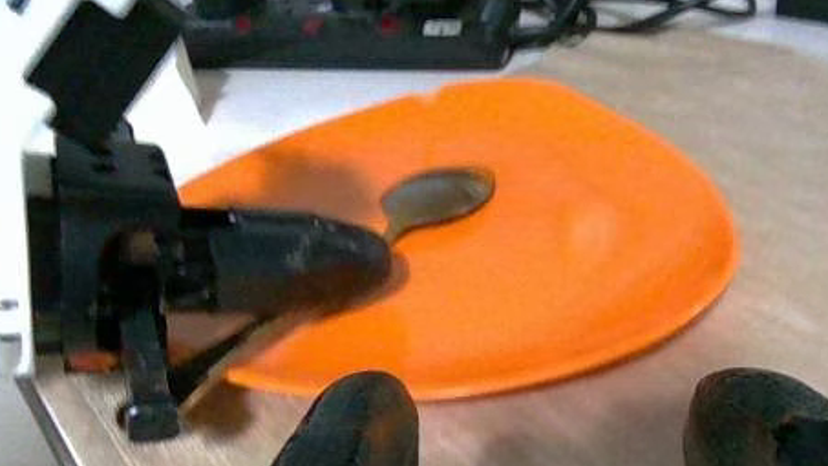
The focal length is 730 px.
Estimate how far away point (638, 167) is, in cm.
30.4
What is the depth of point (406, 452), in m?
0.094
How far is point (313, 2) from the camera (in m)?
0.498
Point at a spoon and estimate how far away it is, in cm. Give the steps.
Position in the image: (437, 194)
Endpoints: (384, 216), (492, 176)
Size in the image = √((492 - 384)² + (216 - 176)²) = 115 px
Physical size ≈ 4.9 cm
Depth = focal length × physical size / size in the image = 730 × 4.9 / 115 = 31.1 cm
